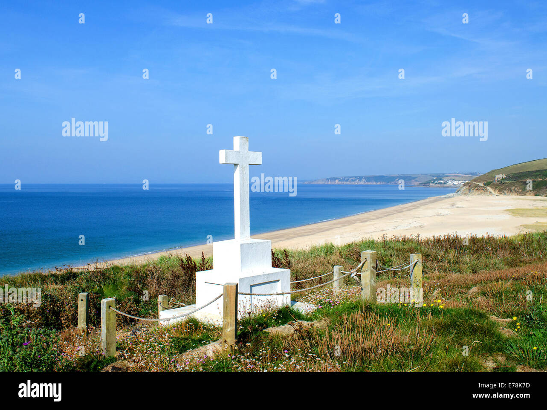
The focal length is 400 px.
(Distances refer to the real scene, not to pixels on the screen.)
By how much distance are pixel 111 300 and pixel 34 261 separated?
72.4 ft

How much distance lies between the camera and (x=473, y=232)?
23.1m

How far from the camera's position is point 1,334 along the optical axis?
13.7ft

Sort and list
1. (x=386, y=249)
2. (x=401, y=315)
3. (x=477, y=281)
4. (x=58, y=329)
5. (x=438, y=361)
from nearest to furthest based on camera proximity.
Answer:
1. (x=438, y=361)
2. (x=401, y=315)
3. (x=58, y=329)
4. (x=477, y=281)
5. (x=386, y=249)

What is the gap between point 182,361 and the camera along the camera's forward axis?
462 centimetres

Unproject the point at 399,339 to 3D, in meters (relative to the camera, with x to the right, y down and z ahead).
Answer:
(1.41, 1.51, 4.48)

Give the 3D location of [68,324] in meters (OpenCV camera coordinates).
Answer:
(-3.82, 2.21, 7.45)

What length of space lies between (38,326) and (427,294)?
7.22 meters

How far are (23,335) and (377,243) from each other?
1335 cm

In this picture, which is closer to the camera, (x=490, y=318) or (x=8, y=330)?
(x=8, y=330)

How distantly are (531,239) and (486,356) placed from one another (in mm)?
12817

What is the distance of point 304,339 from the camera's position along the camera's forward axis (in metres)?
4.78

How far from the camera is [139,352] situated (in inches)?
196

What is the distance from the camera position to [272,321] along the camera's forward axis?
19.0ft

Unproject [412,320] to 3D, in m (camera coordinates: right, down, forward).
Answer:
(1.85, 1.54, 5.35)

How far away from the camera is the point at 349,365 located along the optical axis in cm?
419

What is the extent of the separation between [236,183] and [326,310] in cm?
252

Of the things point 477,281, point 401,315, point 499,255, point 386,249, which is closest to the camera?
point 401,315

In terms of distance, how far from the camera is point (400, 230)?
2621 cm

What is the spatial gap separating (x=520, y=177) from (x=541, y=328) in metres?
82.0

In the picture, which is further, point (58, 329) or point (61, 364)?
point (58, 329)
